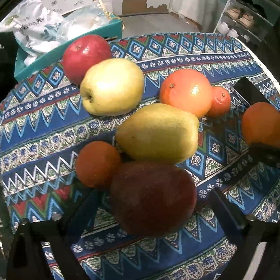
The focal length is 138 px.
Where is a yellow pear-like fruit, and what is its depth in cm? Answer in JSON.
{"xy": [159, 134], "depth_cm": 11.1}
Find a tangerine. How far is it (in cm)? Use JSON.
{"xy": [220, 101], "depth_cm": 15.5}
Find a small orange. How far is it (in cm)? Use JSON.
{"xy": [97, 163], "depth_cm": 10.8}
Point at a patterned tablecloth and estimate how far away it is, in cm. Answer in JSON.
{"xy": [199, 54], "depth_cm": 22.2}
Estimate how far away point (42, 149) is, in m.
0.129
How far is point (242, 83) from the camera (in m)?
0.211
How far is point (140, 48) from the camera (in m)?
0.193
